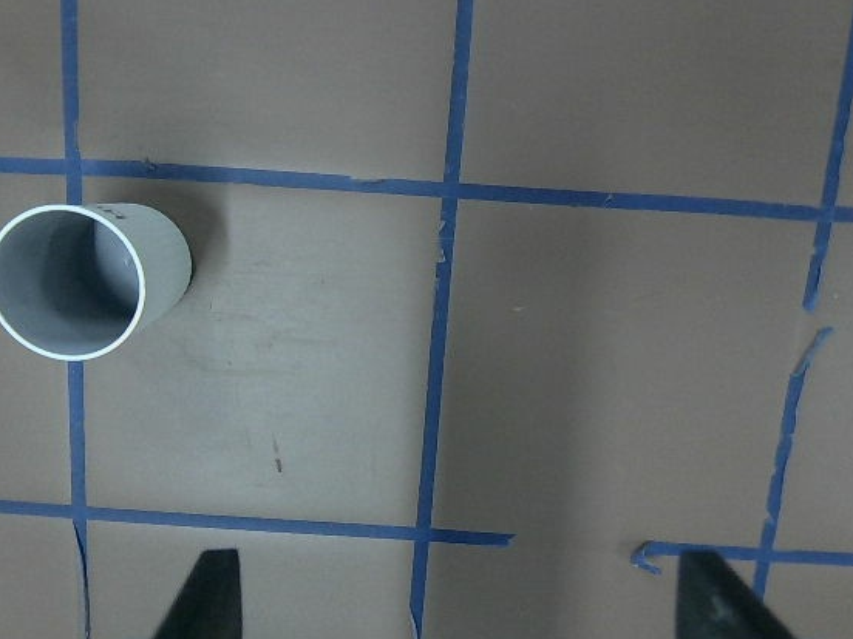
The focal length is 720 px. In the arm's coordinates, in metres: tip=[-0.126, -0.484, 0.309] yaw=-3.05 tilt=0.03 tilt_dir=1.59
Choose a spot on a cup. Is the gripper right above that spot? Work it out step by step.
Cup: pixel (73, 278)
Going straight down, the gripper lands at: (421, 329)
Gap right in the image ~ -0.221 m
Gap up in the image ~ 0.040 m
Image right, in the arm's axes = (cos(yaw), sin(yaw)) = (cos(-3.05), sin(-3.05)) = (-0.996, -0.091)
Image up, in the arm's axes = (-sin(yaw), cos(yaw)) = (0.091, -0.996)
Move = gap right * image right + gap up * image up = -0.221 * (-0.996, -0.091) + 0.040 * (0.091, -0.996) = (0.224, -0.020) m
New position = tip + move = (-0.126, -0.484) + (0.224, -0.020) = (0.098, -0.504) m
Length of the move = sqrt(0.224**2 + (-0.020)**2) = 0.225 m
Lined up (within 0.02 m)? 0.225 >= 0.02, so no
